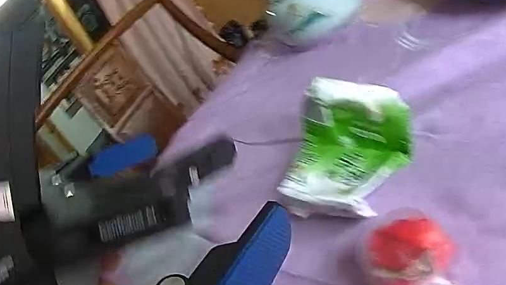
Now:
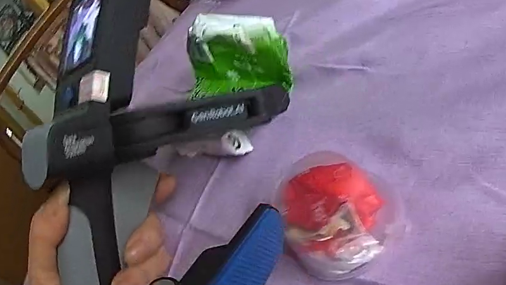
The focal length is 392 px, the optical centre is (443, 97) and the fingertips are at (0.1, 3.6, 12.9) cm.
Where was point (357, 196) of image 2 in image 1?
[435, 244]
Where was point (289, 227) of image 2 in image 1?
[374, 267]
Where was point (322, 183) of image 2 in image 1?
[404, 233]
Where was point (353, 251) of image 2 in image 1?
out of view
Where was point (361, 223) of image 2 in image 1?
[437, 266]
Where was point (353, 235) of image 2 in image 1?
[429, 276]
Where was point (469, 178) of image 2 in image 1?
out of view
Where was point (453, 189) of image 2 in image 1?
out of view
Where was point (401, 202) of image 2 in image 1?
[467, 249]
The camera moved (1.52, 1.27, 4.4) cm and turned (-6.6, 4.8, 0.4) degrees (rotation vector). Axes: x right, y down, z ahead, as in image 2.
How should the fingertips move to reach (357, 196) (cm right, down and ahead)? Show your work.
Match in image 1: (435, 244)
Lens distortion: small
Corrected for the turn = (435, 244) rotated by (6.6, -4.8, -0.4) degrees = (404, 195)
Parallax in x = 404 - 357 = 47 px
Pixels from centre = 404 - 443 = -39 px
Depth = (focal length · move right - pixels from centre · move ahead) / parallax = (392 · 1.52 - (-39) · 4.4) / 47 = (595.84 - (-171.6)) / 47 = 767.44 / 47 = 16.3 cm
Right of the camera ≈ -3.7 cm
Down from the camera ≈ 4.3 cm
Offset = (right, down, depth) - fingertips = (-3.7, 4.3, 16.3) - (0.1, 3.6, 12.9) = (-3.8, 0.7, 3.4) cm
Would the fingertips close on that exact spot? no
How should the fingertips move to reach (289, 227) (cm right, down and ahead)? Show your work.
Match in image 1: (374, 267)
Lens distortion: too large to triangulate
Estimated depth ≈ 14.9 cm
Right of the camera ≈ -6.5 cm
Down from the camera ≈ 5.4 cm
Offset = (right, down, depth) - fingertips = (-6.5, 5.4, 14.9) - (0.1, 3.6, 12.9) = (-6.6, 1.8, 2.0) cm
Would the fingertips close on that exact spot? no
